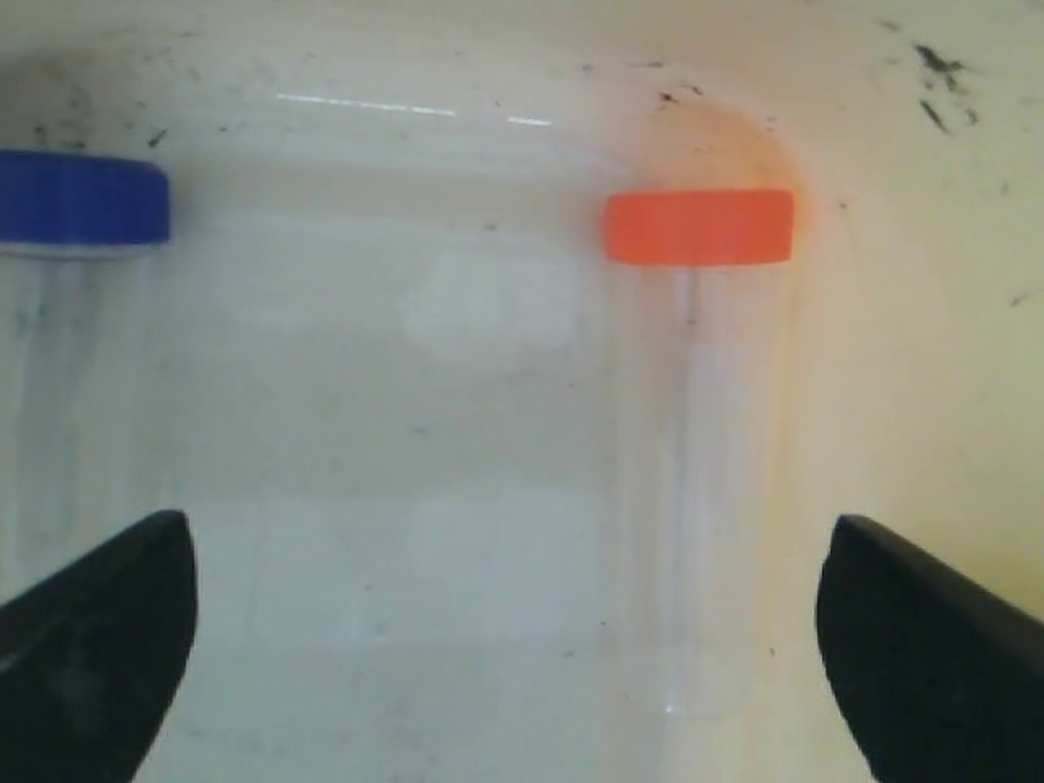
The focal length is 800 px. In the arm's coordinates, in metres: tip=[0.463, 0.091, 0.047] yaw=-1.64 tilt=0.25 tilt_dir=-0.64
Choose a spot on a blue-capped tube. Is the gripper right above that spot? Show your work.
Blue-capped tube: pixel (82, 203)
Spot straight below the gripper: (481, 474)
Error right in the image ≈ -0.068 m
Error up in the image ≈ 0.053 m
Image right, in the arm's axes = (cos(yaw), sin(yaw)) = (cos(-1.64), sin(-1.64)) = (-0.069, -0.998)
Image up, in the arm's axes = (-sin(yaw), cos(yaw)) = (0.998, -0.069)
Move = error right × image right + error up × image up = -0.068 × (-0.069, -0.998) + 0.053 × (0.998, -0.069) = (0.058, 0.064) m
Target = tip + move = (0.463, 0.091) + (0.058, 0.064) = (0.521, 0.155) m
Length of the move = √(0.058² + 0.064²) = 0.086 m
Lined up (within 0.02 m)? 0.086 ≥ 0.02, so no
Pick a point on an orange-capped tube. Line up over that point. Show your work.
Orange-capped tube: pixel (697, 224)
Spot straight below the gripper: (481, 474)
Error right in the image ≈ 0.038 m
Error up in the image ≈ 0.053 m
Image right, in the arm's axes = (cos(yaw), sin(yaw)) = (cos(-1.64), sin(-1.64)) = (-0.069, -0.998)
Image up, in the arm's axes = (-sin(yaw), cos(yaw)) = (0.998, -0.069)
Move = error right × image right + error up × image up = 0.038 × (-0.069, -0.998) + 0.053 × (0.998, -0.069) = (0.050, -0.042) m
Target = tip + move = (0.463, 0.091) + (0.050, -0.042) = (0.513, 0.049) m
Length of the move = √(0.050² + (-0.042)²) = 0.065 m
Lined up to begin with (within 0.02 m)? 0.065 ≥ 0.02, so no
